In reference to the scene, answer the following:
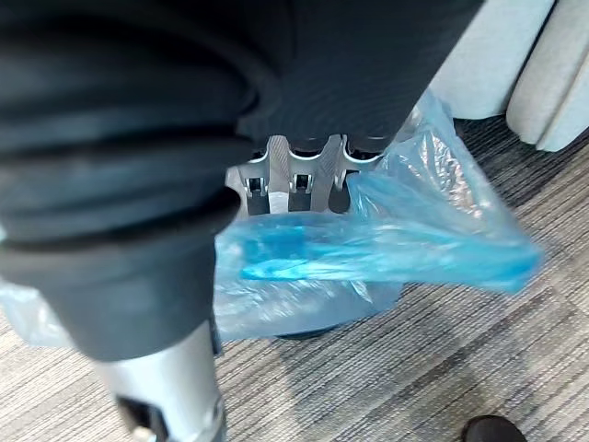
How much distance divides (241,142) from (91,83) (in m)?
0.03

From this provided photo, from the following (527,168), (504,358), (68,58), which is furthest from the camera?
(527,168)

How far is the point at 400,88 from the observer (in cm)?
6.4

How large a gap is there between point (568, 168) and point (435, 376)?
0.35m

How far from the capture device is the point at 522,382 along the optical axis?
0.30 meters

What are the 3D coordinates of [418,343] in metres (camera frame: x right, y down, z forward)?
(0.156, 0.132, 0.332)

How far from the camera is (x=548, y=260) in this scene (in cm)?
34.5

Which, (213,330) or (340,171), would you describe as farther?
(340,171)

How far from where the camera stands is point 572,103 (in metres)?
0.23

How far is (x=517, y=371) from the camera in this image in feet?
0.99

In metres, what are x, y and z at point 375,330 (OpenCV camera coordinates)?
(0.109, 0.122, 0.347)

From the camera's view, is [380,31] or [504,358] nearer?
[380,31]

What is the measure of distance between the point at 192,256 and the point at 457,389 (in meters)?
0.36

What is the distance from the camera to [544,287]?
33.2 cm

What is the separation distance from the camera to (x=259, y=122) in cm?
6.4

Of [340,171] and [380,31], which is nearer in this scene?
[380,31]

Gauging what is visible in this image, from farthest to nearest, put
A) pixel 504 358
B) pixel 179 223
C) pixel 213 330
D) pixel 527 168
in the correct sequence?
pixel 527 168 → pixel 504 358 → pixel 213 330 → pixel 179 223

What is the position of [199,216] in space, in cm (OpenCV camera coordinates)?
(-1.8, -0.3, 5.7)

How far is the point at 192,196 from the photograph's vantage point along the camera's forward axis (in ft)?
0.18

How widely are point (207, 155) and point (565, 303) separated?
1.455 feet

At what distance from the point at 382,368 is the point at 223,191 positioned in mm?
337

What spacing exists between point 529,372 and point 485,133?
0.34 metres

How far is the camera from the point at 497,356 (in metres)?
0.31
